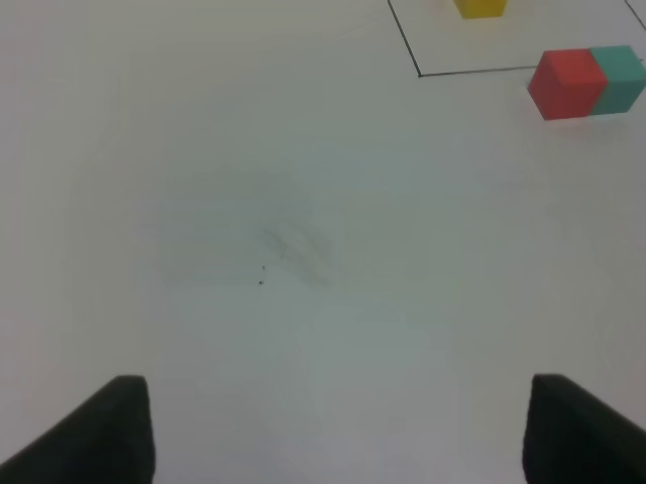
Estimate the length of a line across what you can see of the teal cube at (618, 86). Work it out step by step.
Physical size ≈ 5.2 cm
Endpoints: (618, 46), (619, 112)
Size in the image = √((619 - 618)² + (112 - 46)²) = 66 px
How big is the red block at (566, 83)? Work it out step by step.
Physical size ≈ 6.1 cm
Endpoints: (529, 87), (606, 80)
Size in the image = √((606 - 529)² + (87 - 80)²) = 77 px
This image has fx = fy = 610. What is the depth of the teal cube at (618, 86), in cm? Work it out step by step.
Distance from the camera = focal length · physical size / size in the image = 610 · 5.2 / 66 = 48.1 cm
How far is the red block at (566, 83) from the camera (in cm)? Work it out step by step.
Distance from the camera = focal length · physical size / size in the image = 610 · 6.1 / 77 = 48.3 cm
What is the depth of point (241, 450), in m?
0.334
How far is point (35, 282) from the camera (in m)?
0.380
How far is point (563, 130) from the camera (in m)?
0.500
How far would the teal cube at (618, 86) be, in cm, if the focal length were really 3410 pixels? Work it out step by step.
Distance from the camera = focal length · physical size / size in the image = 3410 · 5.2 / 66 = 268.7 cm
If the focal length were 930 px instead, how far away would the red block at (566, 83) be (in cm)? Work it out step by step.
Distance from the camera = focal length · physical size / size in the image = 930 · 6.1 / 77 = 73.7 cm
